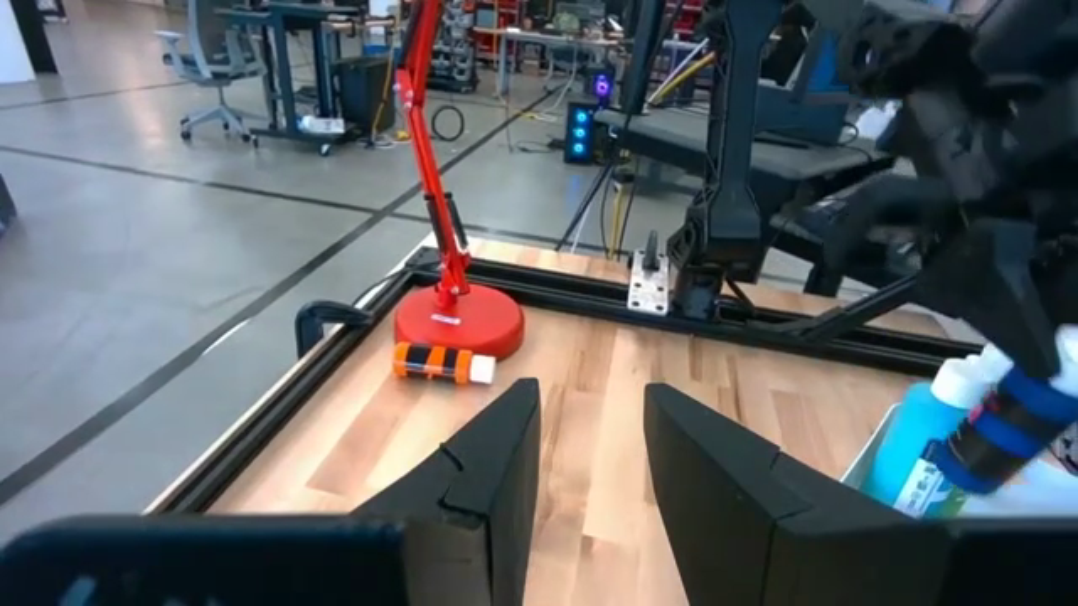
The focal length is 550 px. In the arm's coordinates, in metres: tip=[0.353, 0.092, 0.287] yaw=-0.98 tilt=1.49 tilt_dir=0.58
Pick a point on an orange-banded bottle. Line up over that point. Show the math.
Orange-banded bottle: at (462, 367)
Where the gripper would land: below the picture
Error right in the picture ≈ -0.074 m
Error up in the picture ≈ 0.372 m
Picture right, in the arm's axes = (cos(yaw), sin(yaw)) = (cos(-0.98), sin(-0.98)) = (0.557, -0.830)
Picture up, in the arm's axes = (-sin(yaw), cos(yaw)) = (0.830, 0.557)
Move = error right * picture right + error up * picture up = -0.074 * (0.557, -0.830) + 0.372 * (0.830, 0.557) = (0.268, 0.269) m
Goal = tip + move = (0.353, 0.092) + (0.268, 0.269) = (0.621, 0.361) m
Distance to move = sqrt(0.268^2 + 0.269^2) = 0.380 m
Lined up to begin with (within 0.02 m)? 0.380 >= 0.02, so no
